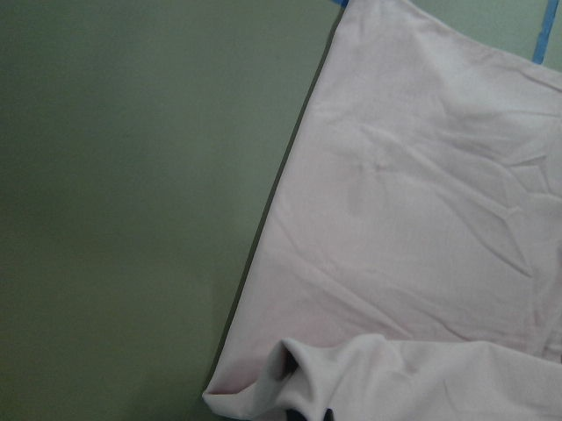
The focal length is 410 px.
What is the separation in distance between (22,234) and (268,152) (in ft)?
0.56

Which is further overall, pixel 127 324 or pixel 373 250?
pixel 373 250

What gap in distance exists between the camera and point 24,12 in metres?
0.28

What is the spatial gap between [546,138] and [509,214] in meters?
0.08

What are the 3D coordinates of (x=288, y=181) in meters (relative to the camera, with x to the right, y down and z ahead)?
(0.005, -0.023, 0.294)

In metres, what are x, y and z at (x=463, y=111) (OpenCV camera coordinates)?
(0.144, -0.080, 0.324)

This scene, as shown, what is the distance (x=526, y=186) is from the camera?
0.33m

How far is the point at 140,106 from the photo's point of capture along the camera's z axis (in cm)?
28.5

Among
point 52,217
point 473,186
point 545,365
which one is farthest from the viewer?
point 473,186

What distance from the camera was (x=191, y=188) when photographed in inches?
11.13

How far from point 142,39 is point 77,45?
0.04 m

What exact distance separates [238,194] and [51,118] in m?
0.13

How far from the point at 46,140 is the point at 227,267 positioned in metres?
0.15

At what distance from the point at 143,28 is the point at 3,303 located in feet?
0.68

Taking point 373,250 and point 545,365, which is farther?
point 373,250

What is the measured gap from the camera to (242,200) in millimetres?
288

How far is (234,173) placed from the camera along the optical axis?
29.0cm

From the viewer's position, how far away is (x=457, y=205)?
314mm

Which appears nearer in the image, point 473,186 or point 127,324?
point 127,324

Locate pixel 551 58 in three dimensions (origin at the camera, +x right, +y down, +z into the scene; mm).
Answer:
(237, -136, 356)

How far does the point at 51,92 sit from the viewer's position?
27.5 cm

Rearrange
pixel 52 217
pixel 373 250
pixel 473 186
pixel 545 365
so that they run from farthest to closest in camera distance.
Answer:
pixel 473 186 > pixel 373 250 > pixel 52 217 > pixel 545 365

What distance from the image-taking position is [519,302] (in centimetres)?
31.3
